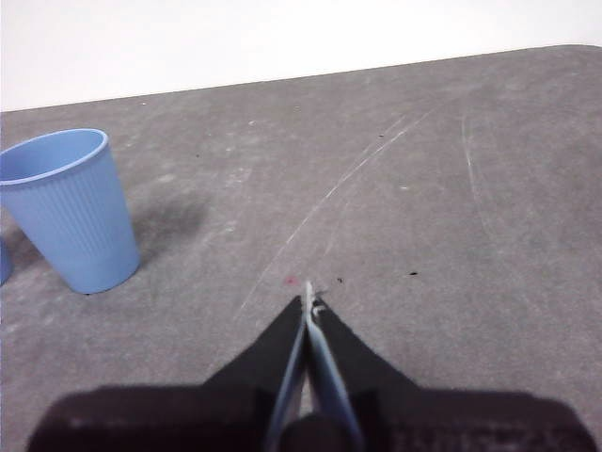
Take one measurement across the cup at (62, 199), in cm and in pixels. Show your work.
Physical size ≈ 12.5 cm
Edges: (44, 134), (89, 294)
Apparent size = √((89 - 44)² + (294 - 134)²) = 166 px
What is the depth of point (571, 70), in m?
0.58
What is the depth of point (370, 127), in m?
0.51
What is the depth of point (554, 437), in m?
0.04
